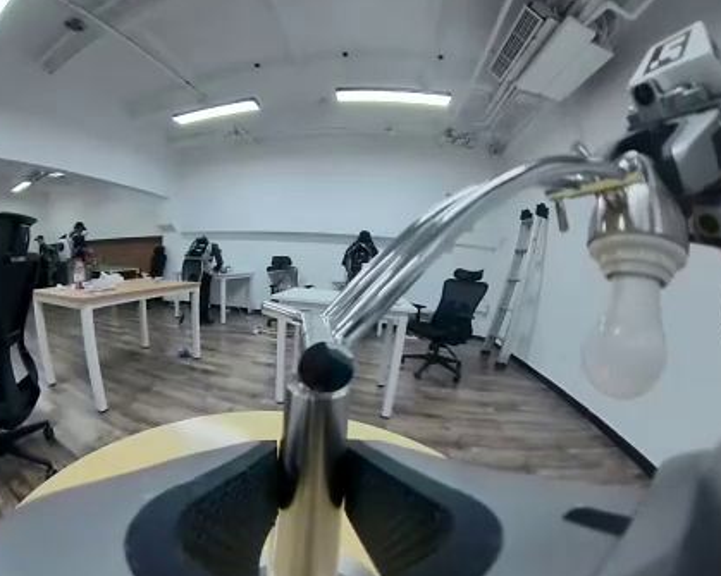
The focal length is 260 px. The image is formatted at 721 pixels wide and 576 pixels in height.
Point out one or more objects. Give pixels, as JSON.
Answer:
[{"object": "bare white bulb", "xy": [627, 337]}]

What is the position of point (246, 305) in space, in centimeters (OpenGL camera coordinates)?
(-202.3, -29.3, -434.1)

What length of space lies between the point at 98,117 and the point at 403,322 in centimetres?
483.6

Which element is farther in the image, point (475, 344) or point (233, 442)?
point (475, 344)

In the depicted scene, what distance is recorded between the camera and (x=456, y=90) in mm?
2853

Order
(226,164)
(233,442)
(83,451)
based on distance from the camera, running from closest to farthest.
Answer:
(233,442) < (83,451) < (226,164)

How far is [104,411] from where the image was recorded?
1031 millimetres

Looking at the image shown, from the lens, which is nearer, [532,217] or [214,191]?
[532,217]

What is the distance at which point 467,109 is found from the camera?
3.152 m

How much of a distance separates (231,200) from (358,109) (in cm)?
256.8

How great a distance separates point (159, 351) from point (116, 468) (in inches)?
102.65

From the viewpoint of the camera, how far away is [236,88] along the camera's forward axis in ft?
9.419

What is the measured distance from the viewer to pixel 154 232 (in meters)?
4.158

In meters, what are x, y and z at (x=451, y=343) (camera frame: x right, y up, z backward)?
(0.916, -0.533, -2.548)

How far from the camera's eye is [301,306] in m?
1.574

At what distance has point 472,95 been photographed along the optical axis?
2.876 metres

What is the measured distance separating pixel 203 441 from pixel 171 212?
5.387 meters

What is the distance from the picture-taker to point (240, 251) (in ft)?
13.980
